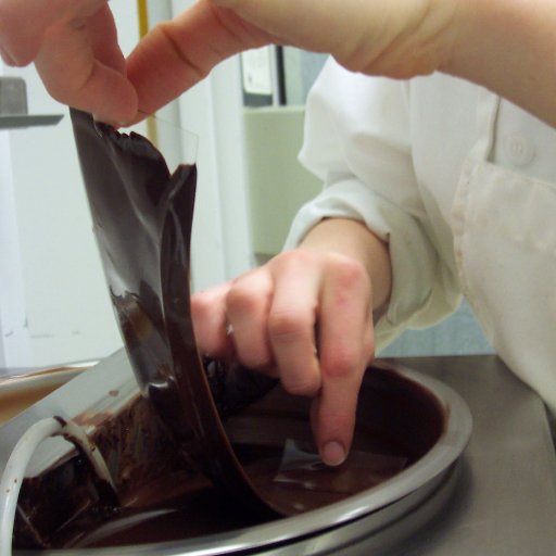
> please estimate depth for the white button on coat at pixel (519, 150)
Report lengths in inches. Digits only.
26.9
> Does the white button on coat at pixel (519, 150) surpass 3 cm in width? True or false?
false
